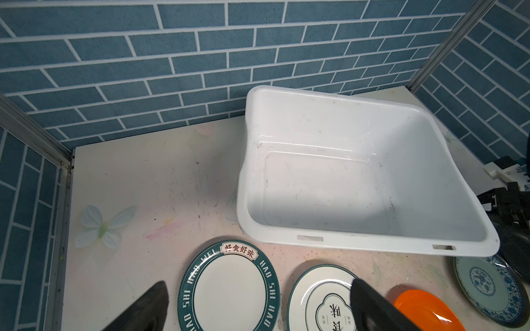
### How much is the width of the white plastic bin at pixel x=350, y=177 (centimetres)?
41.4cm.

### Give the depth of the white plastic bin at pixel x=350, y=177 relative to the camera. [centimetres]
49.7cm.

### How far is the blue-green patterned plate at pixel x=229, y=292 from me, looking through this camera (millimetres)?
345mm.

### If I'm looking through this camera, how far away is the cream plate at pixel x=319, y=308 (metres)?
0.351m.

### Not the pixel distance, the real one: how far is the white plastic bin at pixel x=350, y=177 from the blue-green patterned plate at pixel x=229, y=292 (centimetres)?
39.4cm.

